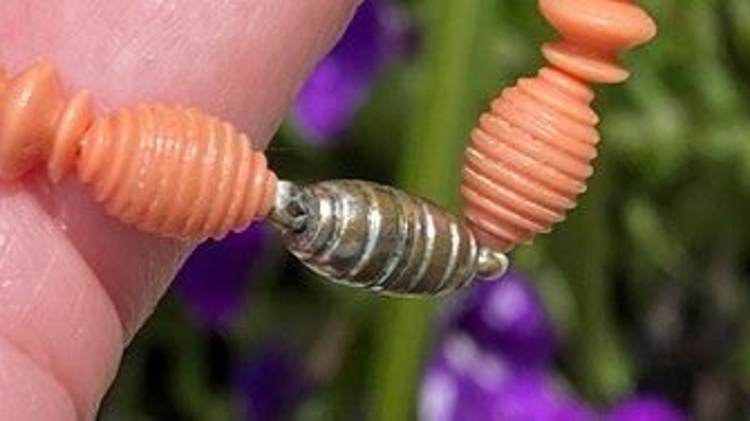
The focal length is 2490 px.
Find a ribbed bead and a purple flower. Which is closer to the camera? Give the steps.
Ribbed bead: at (175, 171), depth: about 20.6 cm
Purple flower: at (352, 66), depth: about 28.6 cm
Compare the depths: 20.6 < 28.6
Closer: ribbed bead
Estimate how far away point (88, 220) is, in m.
0.215
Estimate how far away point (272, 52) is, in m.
0.221
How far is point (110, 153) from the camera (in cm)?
20.7
